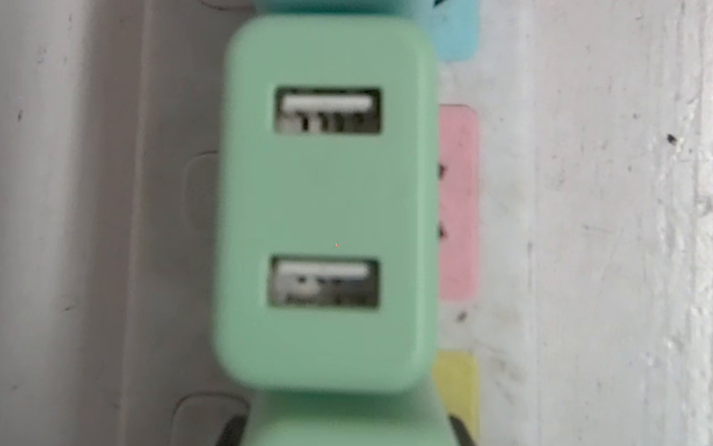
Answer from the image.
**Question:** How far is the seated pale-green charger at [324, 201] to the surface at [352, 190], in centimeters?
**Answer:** 0.3

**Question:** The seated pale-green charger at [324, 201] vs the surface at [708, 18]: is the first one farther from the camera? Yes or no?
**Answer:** no

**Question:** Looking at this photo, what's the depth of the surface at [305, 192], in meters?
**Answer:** 0.067

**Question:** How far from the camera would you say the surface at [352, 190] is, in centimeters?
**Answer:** 6.7

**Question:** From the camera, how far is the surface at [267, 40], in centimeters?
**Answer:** 6.7

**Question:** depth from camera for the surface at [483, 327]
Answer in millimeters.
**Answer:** 114

